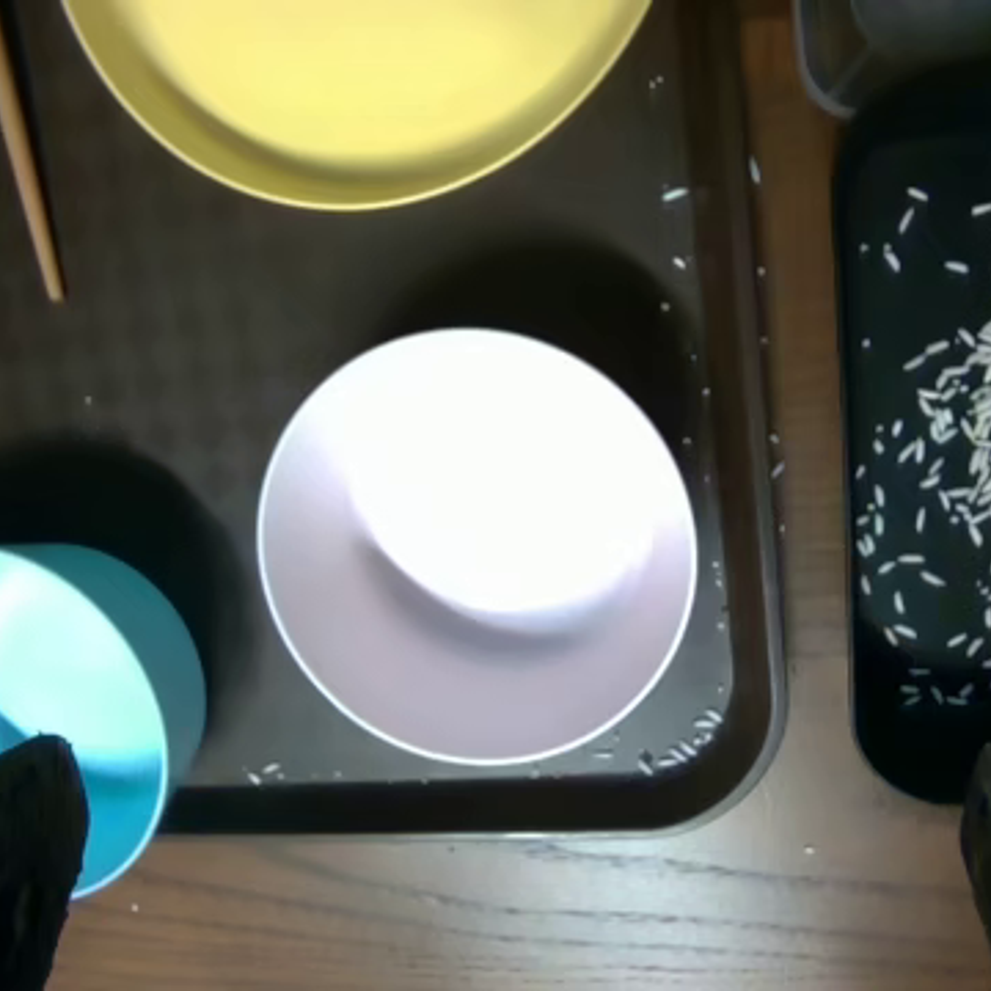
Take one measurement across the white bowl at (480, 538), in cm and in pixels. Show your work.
Physical size: about 12.0 cm
Opposite edges: (257, 546), (695, 546)
Size in the image = 695 - 257 = 438 px
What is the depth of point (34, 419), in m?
0.31
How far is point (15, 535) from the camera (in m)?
0.32
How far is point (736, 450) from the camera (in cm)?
26.4
